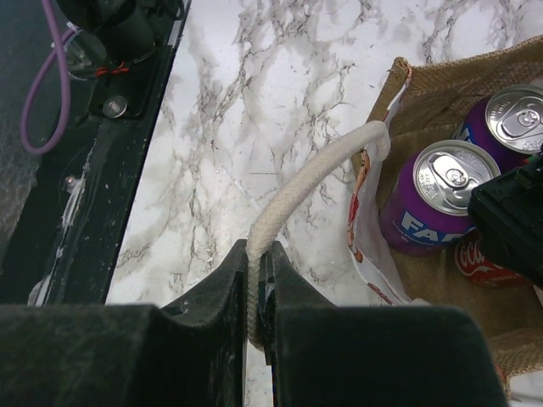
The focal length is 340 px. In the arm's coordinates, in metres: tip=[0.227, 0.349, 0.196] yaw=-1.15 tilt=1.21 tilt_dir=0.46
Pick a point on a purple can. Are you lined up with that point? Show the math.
Purple can: pixel (422, 218)
Spot straight below the gripper: (257, 245)
Gap right in the picture: about 0.102 m
Gap up in the picture: about 0.031 m
Picture right, in the arm's axes = (cos(yaw), sin(yaw)) = (cos(-1.15), sin(-1.15)) = (0.408, -0.913)
Picture up, in the arm's axes = (-sin(yaw), cos(yaw)) = (0.913, 0.408)
Move = gap right * picture right + gap up * picture up = 0.102 * (0.408, -0.913) + 0.031 * (0.913, 0.408) = (0.070, -0.080) m
New position = tip + move = (0.227, 0.349) + (0.070, -0.080) = (0.297, 0.269) m
Length of the move = sqrt(0.070^2 + (-0.080)^2) = 0.106 m
Lined up (within 0.02 m)? 0.106 >= 0.02, so no
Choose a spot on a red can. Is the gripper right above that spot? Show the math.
Red can: pixel (481, 271)
Spot straight below the gripper: (257, 245)
Gap right in the picture: about 0.160 m
Gap up in the picture: about 0.001 m
Picture right, in the arm's axes = (cos(yaw), sin(yaw)) = (cos(-1.15), sin(-1.15)) = (0.408, -0.913)
Picture up, in the arm's axes = (-sin(yaw), cos(yaw)) = (0.913, 0.408)
Move = gap right * picture right + gap up * picture up = 0.160 * (0.408, -0.913) + 0.001 * (0.913, 0.408) = (0.066, -0.146) m
New position = tip + move = (0.227, 0.349) + (0.066, -0.146) = (0.293, 0.203) m
Length of the move = sqrt(0.066^2 + (-0.146)^2) = 0.160 m
Lined up (within 0.02 m)? 0.160 >= 0.02, so no
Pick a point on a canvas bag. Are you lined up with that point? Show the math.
Canvas bag: pixel (422, 102)
Spot straight below the gripper: (257, 245)
Gap right in the picture: about 0.118 m
Gap up in the picture: about 0.127 m
Picture right, in the arm's axes = (cos(yaw), sin(yaw)) = (cos(-1.15), sin(-1.15)) = (0.408, -0.913)
Picture up, in the arm's axes = (-sin(yaw), cos(yaw)) = (0.913, 0.408)
Move = gap right * picture right + gap up * picture up = 0.118 * (0.408, -0.913) + 0.127 * (0.913, 0.408) = (0.164, -0.056) m
New position = tip + move = (0.227, 0.349) + (0.164, -0.056) = (0.391, 0.293) m
Length of the move = sqrt(0.164^2 + (-0.056)^2) = 0.173 m
Lined up (within 0.02 m)? 0.173 >= 0.02, so no
